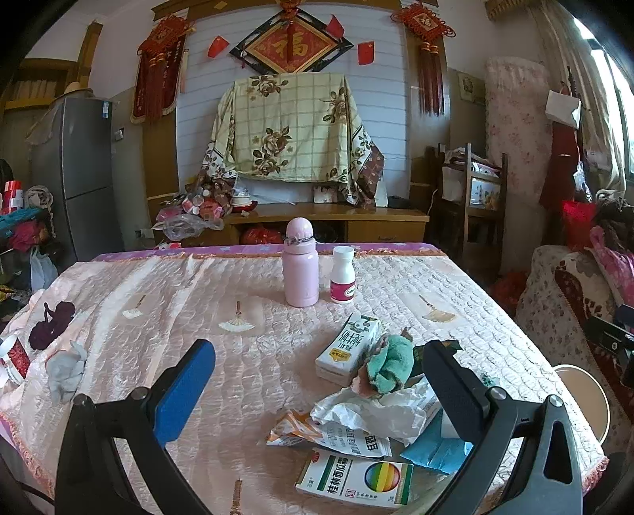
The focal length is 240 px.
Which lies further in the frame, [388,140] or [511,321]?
[388,140]

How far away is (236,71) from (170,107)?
22.25 inches

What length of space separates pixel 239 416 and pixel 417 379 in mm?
232

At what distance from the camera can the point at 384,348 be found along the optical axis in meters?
0.287

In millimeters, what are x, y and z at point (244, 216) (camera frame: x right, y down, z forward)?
(-445, -338, 1423)

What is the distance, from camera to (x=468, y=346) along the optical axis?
0.344 metres

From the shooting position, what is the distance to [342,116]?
1310 millimetres

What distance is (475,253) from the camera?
1.293m

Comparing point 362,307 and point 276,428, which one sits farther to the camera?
point 362,307

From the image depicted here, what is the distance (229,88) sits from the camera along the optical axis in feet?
3.952

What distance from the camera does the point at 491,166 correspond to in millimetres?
1187

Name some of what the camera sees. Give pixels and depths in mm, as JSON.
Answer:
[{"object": "smooth pink bottle", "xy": [300, 265], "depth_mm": 434}, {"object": "rectangular milk carton", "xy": [346, 348], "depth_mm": 312}, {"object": "bunched green cloth", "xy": [390, 367], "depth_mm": 268}, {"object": "torn orange-and-white wrapper", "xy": [297, 429], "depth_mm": 194}, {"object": "shiny blue foil packet", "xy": [435, 447], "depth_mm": 184}, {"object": "flat cardboard medicine box", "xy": [354, 479], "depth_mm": 159}]

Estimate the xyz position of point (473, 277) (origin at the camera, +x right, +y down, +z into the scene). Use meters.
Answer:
(1.014, 0.033, 1.343)

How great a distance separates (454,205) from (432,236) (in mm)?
369

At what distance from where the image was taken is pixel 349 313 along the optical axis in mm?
450

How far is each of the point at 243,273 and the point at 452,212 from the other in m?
1.343

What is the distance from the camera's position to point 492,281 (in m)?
1.349
